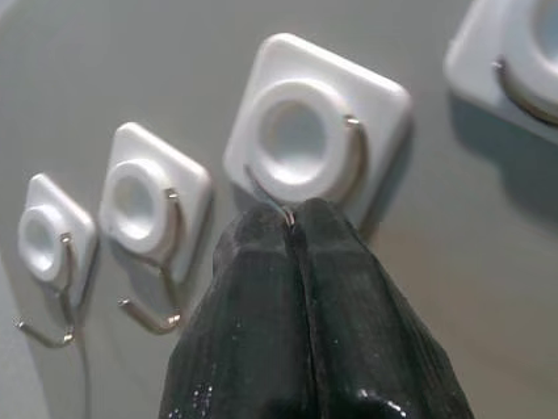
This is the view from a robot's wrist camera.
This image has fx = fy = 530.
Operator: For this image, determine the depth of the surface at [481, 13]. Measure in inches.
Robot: Depth: 3.7 in.
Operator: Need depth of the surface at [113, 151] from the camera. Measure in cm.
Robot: Roughly 17.0 cm from the viewpoint.
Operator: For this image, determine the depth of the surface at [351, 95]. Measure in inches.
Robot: That's 4.6 in.
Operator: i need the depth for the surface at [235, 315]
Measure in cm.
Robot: 6.4 cm from the camera.
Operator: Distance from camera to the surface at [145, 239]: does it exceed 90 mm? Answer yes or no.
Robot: yes
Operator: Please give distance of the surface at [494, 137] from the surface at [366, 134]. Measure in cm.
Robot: Close to 2.6 cm.
